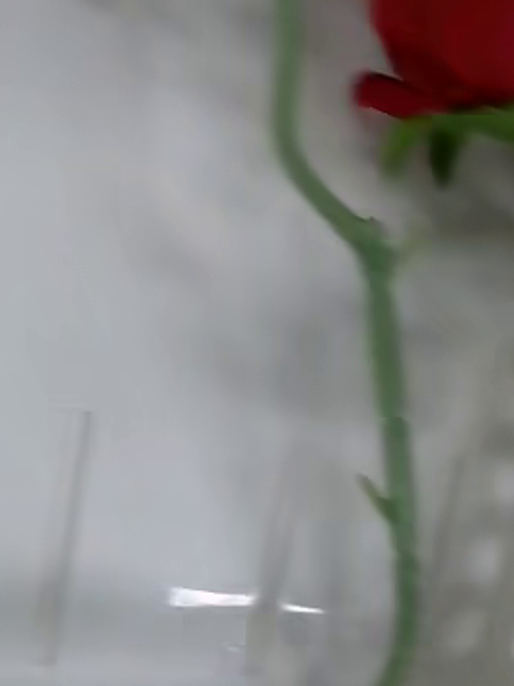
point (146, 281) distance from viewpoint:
19 cm
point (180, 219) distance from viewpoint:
19 cm
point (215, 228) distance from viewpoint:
19 cm
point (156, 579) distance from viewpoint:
21 cm
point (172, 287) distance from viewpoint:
19 cm
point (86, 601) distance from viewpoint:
20 cm
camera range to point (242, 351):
20 cm
